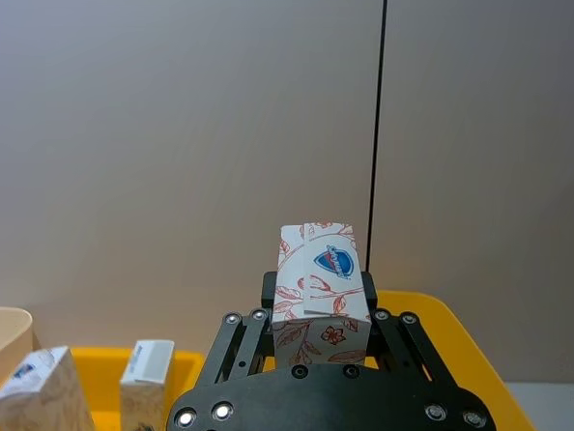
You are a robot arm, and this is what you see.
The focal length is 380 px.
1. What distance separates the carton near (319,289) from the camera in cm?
14.6 cm
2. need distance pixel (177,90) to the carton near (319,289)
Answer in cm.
32.4 cm
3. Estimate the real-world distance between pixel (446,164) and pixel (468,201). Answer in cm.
4.9 cm
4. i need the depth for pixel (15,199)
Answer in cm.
43.4 cm
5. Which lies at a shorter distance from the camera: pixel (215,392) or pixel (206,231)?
pixel (215,392)
